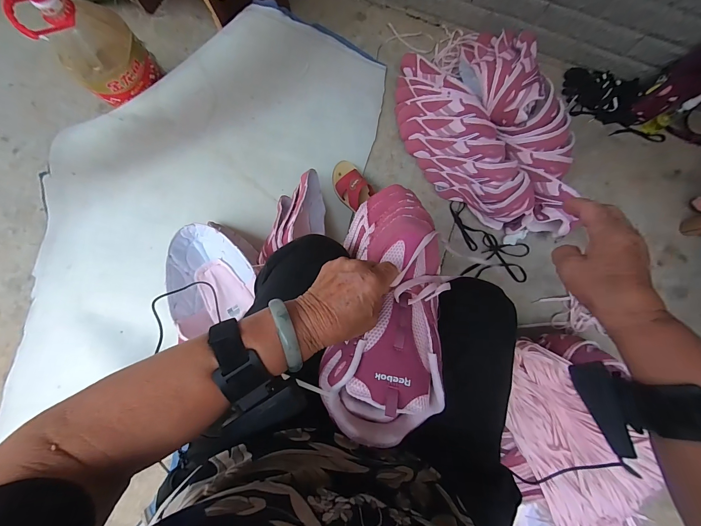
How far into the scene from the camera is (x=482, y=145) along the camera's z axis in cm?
68.9

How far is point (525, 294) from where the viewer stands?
32.75 inches

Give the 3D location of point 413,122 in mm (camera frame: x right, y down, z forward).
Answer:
(162, -362, 778)

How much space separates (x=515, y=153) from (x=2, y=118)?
55.72 inches

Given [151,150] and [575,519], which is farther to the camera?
[151,150]

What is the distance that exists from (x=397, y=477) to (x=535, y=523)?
24.00 inches

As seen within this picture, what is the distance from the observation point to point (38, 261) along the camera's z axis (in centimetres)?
79.8

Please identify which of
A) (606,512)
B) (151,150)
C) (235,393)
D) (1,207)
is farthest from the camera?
(1,207)

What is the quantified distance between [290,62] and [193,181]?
15.46 inches

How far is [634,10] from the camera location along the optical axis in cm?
67.0

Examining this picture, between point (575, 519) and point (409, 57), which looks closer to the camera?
point (575, 519)

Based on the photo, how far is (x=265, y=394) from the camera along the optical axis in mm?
260

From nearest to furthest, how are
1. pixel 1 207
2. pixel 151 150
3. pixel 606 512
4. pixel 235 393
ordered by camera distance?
pixel 235 393, pixel 606 512, pixel 151 150, pixel 1 207

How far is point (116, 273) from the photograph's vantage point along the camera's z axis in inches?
31.42

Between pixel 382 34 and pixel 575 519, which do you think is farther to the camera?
pixel 382 34

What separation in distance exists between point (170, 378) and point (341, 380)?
5.71 inches

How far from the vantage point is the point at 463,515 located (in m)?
0.306

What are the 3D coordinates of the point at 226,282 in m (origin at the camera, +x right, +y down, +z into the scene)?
(-0.245, 0.037, 0.595)

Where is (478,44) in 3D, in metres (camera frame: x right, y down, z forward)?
(0.324, -0.555, 0.765)

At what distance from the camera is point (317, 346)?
0.266 m

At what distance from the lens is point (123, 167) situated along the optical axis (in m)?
0.740

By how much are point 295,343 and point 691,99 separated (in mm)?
1077

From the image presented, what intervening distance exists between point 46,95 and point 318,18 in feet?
2.733
